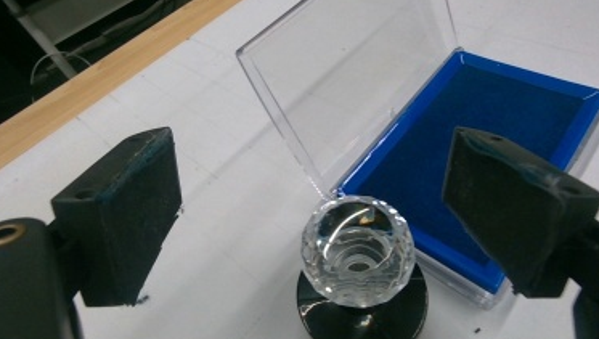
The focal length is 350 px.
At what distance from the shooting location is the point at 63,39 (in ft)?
4.36

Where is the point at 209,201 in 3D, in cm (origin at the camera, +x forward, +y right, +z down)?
(20.8, -5.4, 1.9)

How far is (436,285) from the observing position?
0.520ft

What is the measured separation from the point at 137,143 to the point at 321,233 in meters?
0.06

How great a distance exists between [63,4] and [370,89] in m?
1.52

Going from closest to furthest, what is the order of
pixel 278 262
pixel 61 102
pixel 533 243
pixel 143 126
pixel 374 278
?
pixel 533 243, pixel 374 278, pixel 278 262, pixel 143 126, pixel 61 102

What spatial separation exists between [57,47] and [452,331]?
1672mm

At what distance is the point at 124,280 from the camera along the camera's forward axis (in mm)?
73

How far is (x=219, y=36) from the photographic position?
316 millimetres

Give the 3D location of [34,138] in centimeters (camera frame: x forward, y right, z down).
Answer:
(30.2, -23.4, -2.7)

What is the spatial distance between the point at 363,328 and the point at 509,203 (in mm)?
76

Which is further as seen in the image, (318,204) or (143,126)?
(143,126)

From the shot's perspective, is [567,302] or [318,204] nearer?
[567,302]

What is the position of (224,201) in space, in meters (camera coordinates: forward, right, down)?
(0.206, -0.045, 0.019)

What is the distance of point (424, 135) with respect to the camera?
19.0cm

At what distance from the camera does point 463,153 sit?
95 mm

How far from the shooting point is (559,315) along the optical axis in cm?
14.3

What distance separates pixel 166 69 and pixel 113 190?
0.852 feet

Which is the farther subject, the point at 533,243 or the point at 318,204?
the point at 318,204

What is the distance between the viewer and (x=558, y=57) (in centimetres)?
22.9

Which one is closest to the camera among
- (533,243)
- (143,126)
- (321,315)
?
(533,243)

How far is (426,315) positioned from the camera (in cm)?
13.6

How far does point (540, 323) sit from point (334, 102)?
0.13 metres
